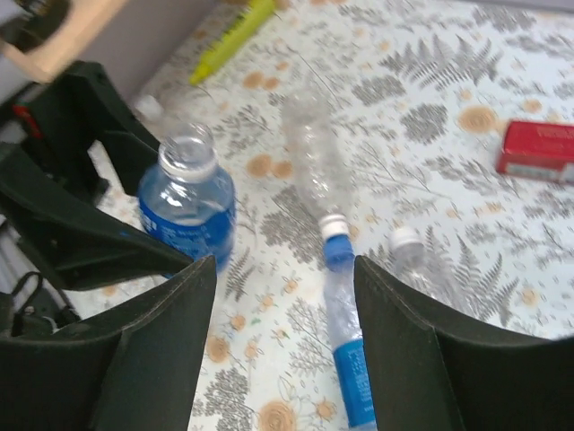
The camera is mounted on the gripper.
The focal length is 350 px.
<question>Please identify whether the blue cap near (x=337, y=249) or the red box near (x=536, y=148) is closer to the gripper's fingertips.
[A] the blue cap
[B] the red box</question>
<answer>A</answer>
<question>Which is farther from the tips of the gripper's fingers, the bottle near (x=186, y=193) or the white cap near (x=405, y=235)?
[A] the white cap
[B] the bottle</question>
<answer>A</answer>
